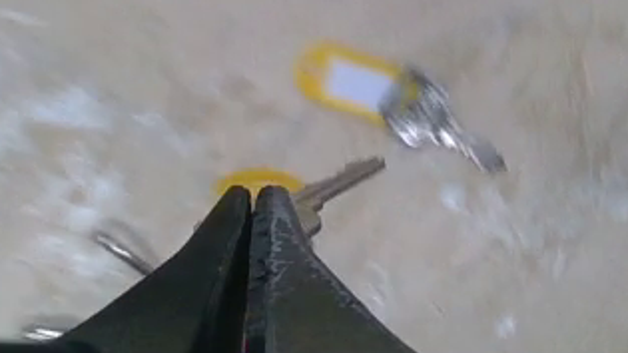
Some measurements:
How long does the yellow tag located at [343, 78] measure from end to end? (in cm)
3.5 cm
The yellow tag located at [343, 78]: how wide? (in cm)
2.3 cm
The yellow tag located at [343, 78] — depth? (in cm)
28.7 cm
